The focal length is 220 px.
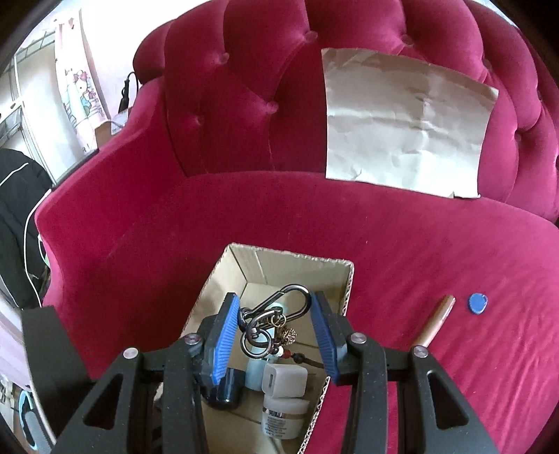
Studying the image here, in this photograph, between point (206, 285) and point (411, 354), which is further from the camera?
point (206, 285)

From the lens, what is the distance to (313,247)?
27.6 centimetres

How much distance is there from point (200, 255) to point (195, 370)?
0.849ft

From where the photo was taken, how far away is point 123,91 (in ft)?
1.273

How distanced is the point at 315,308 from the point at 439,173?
0.362m

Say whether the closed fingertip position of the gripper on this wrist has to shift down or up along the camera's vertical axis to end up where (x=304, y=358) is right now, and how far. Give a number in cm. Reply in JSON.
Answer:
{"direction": "down", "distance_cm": 6.6}

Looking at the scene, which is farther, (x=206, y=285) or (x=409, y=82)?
(x=409, y=82)

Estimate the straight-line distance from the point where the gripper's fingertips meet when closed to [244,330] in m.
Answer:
0.028

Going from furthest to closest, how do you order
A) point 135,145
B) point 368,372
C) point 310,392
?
point 135,145, point 310,392, point 368,372

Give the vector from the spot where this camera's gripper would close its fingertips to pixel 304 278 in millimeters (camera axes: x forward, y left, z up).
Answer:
(79, -26, 1)

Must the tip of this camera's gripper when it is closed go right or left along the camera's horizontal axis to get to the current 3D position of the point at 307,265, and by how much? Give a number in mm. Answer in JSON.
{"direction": "right", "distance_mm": 27}

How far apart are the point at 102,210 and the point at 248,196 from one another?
325 millimetres

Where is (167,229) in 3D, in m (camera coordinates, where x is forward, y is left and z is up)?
(0.365, 0.202, 0.023)

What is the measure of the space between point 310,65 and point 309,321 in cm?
39.5

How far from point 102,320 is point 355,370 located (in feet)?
1.226

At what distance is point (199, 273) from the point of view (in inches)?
11.06

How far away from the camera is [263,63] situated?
0.302 metres

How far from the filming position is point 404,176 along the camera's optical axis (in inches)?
12.47

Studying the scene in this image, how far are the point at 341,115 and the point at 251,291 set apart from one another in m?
0.312

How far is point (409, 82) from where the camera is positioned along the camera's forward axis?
20.9 cm

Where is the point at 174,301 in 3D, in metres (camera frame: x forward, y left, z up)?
(0.256, 0.135, -0.079)

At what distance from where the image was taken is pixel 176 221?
378 mm

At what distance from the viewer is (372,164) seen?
33.5cm

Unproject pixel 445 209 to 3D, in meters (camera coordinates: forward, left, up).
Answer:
(0.266, -0.273, 0.053)

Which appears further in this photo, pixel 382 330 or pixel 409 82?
pixel 409 82

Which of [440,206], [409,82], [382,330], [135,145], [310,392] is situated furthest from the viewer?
[135,145]

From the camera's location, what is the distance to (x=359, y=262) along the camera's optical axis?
0.247 metres
